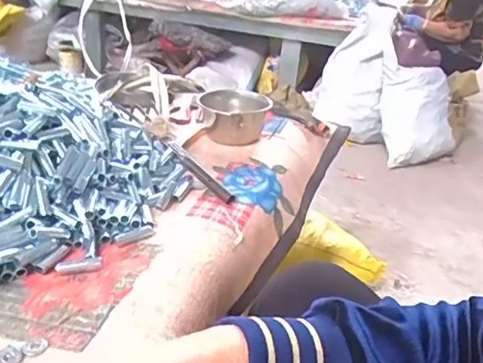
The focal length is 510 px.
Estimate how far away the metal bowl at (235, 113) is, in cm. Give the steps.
Opposite edges: (197, 102), (272, 102)
Physical span ≈ 12.7 cm
Span in the image = 272 − 197 = 75 px
Distance = focal length × physical span ÷ span in the image = 510 × 12.7 ÷ 75 = 86.4 cm
